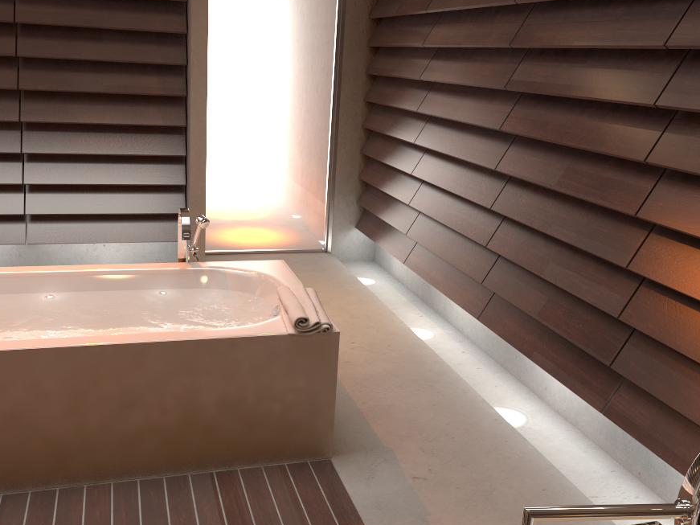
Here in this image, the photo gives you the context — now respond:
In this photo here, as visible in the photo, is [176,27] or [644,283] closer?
[644,283]

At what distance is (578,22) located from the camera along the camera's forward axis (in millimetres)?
2839

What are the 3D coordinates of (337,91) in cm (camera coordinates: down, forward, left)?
(-122, 505, 9)

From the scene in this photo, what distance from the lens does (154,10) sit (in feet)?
14.1

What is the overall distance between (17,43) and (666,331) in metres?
3.75

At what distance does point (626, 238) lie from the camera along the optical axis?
2.62 meters

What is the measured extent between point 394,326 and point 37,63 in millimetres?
2628

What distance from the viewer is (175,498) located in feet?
7.67

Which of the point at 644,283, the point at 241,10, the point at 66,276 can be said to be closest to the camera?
the point at 644,283

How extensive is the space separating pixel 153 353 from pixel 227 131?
2.87m

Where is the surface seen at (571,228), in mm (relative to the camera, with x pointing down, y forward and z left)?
(-136, 2886, -889)

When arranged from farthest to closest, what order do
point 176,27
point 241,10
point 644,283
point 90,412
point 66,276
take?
point 241,10 > point 176,27 > point 66,276 > point 644,283 > point 90,412

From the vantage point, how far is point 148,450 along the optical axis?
7.92ft

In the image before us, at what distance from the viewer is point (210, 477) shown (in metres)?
2.46

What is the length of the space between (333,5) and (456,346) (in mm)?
2538

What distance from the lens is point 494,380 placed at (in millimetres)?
3565

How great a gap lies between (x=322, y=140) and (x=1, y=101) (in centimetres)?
212

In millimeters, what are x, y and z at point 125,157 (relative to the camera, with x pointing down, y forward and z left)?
(-673, 4499, 1434)

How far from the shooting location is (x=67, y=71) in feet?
13.9

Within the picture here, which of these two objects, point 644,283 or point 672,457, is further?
point 644,283

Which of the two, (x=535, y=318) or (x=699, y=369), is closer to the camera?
(x=699, y=369)

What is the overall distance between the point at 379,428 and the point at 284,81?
2.88 m

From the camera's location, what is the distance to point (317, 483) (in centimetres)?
248
